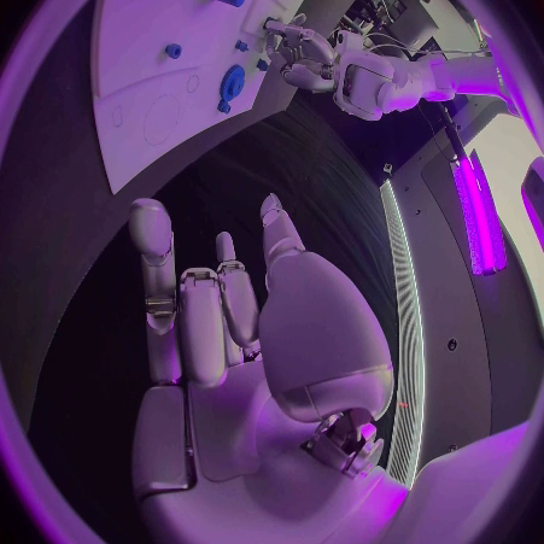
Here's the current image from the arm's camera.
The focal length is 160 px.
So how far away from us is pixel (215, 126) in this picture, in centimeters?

roughly 29.1 cm

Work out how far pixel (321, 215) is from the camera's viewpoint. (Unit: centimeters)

roughly 110.5 cm

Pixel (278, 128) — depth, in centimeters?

roughly 137.8 cm

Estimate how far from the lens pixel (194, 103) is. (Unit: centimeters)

roughly 18.5 cm

